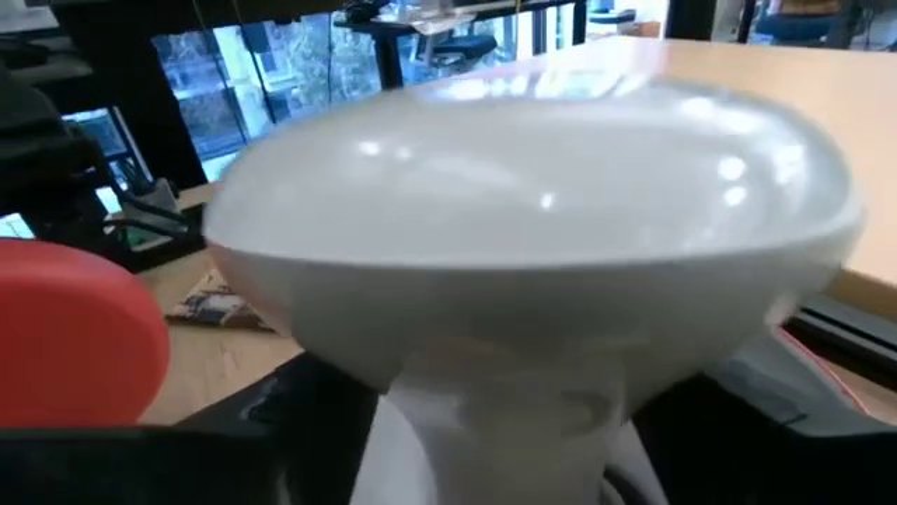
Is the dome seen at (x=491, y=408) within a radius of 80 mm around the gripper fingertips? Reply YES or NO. YES
